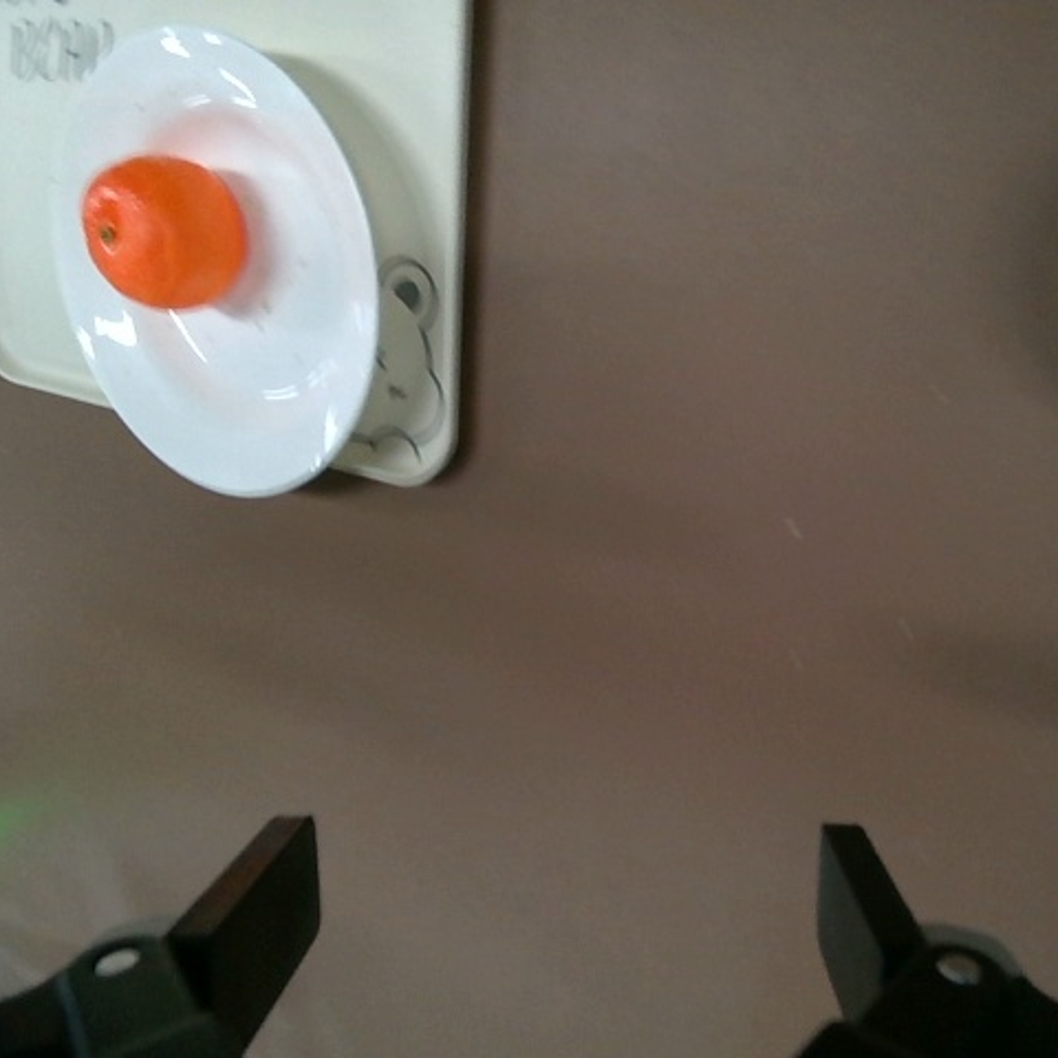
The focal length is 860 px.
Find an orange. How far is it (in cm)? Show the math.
Location: (164, 221)
Edges: (165, 157), (165, 307)
Size in pixels = 307 - 157 = 150 px
Actual size: about 7.2 cm
Depth = focal length * actual size / size in pixels = 860 * 7.2 / 150 = 41.3 cm
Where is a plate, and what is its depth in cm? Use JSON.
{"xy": [241, 391], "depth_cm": 47.7}
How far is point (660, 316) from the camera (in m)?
0.375
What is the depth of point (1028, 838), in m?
0.374
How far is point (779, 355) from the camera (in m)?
0.358
